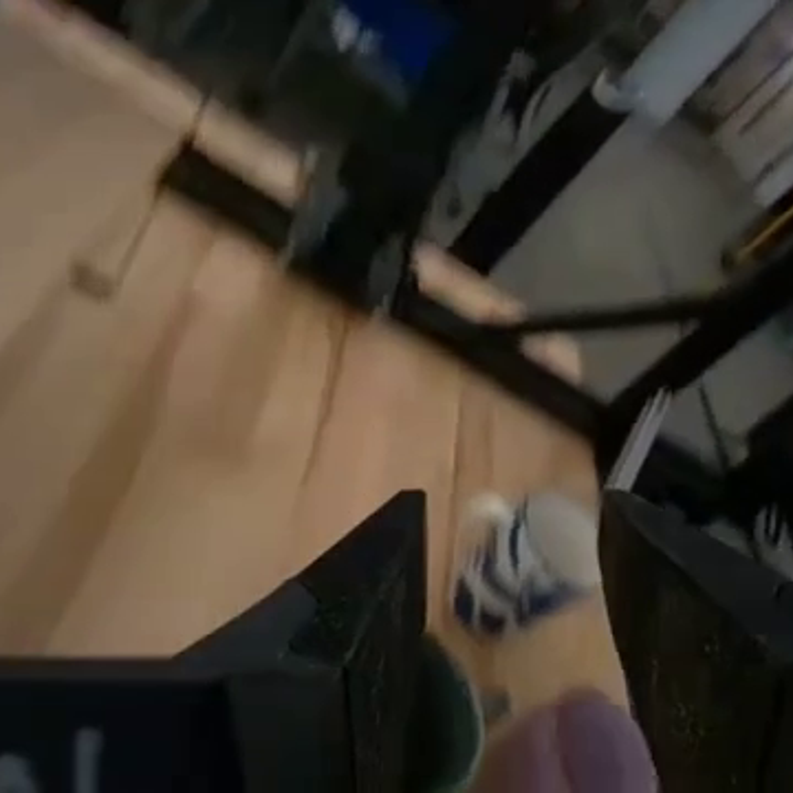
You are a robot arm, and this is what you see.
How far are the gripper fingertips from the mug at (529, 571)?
roughly 403 millimetres

